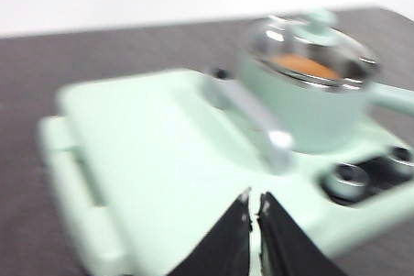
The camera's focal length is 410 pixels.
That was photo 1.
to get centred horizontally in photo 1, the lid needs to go left.
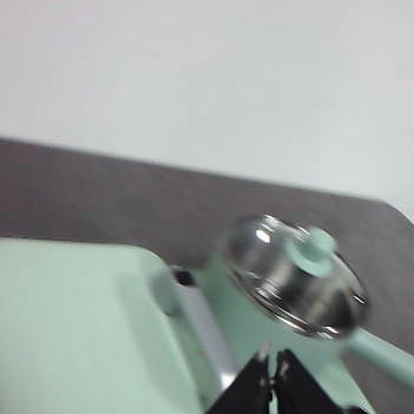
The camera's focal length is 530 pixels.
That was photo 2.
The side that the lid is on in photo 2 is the right.
